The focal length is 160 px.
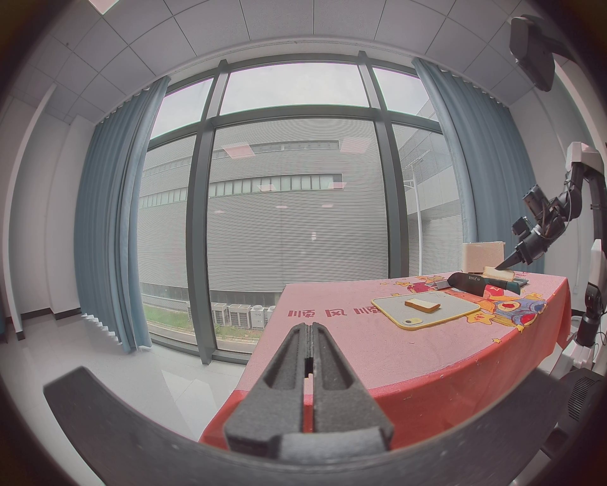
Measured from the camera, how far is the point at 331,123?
46.33 inches

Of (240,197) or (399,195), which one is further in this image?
(240,197)

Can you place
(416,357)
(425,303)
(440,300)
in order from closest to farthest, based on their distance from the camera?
(416,357) → (425,303) → (440,300)

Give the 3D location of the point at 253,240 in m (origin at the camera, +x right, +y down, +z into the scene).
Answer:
(-0.375, -0.015, 1.190)

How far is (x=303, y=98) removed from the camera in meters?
1.183

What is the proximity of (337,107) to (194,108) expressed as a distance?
1396mm

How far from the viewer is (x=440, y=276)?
26.02 inches

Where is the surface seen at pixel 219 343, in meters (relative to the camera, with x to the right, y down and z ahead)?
(-0.730, 0.877, 1.193)

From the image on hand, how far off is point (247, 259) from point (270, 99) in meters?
1.436

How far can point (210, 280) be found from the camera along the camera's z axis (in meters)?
1.199

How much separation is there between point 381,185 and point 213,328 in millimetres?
1794

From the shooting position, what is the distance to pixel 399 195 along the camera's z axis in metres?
1.016

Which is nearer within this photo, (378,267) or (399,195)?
(399,195)

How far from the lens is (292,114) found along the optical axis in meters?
1.146

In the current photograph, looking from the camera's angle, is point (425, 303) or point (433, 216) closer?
point (425, 303)

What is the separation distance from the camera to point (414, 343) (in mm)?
223

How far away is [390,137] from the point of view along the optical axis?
102.9cm

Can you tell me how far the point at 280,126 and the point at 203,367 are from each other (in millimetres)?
2031

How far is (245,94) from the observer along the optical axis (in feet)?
3.979

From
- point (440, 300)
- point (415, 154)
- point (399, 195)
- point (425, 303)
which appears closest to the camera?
point (425, 303)

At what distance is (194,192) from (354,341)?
4.290 ft

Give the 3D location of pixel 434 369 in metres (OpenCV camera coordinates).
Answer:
(0.179, 0.174, 0.152)

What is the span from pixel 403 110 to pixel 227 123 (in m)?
1.598
